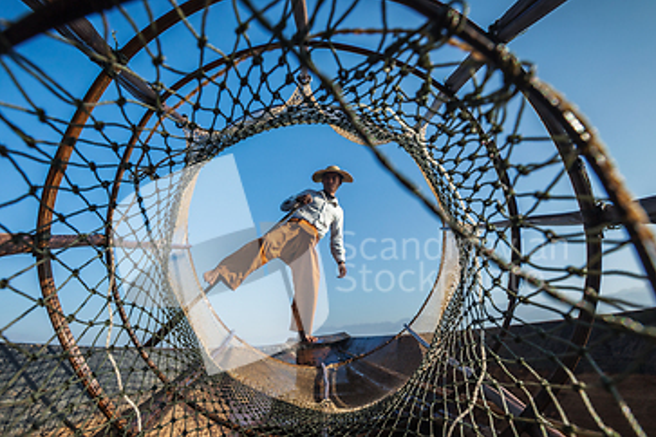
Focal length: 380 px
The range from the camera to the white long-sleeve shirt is 3.6 meters.
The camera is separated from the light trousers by 3.7 meters.
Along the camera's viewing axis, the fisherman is 3.6 meters out.
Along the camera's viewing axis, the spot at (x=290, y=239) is 3.5 meters out.
